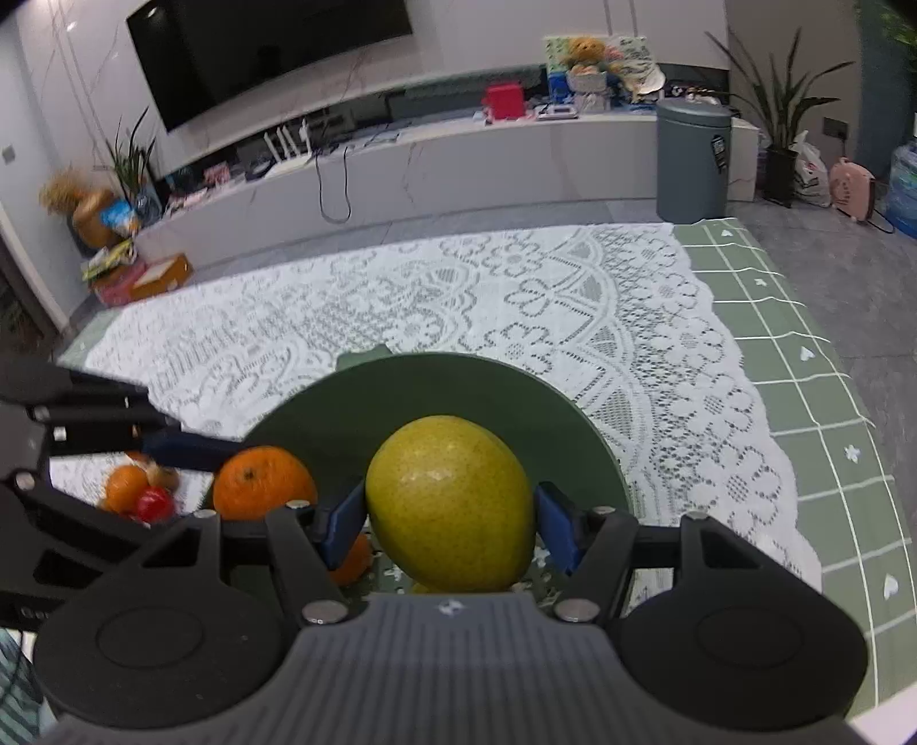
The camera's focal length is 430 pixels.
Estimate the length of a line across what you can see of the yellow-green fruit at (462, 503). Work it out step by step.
True size ≈ 5.0 cm
Edge pixels: (368, 506), (532, 501)
Size in the image = sqrt((532 - 368)^2 + (506 - 501)^2) = 164 px
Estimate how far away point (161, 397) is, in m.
0.403
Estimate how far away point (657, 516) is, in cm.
21.7
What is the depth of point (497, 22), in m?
1.138
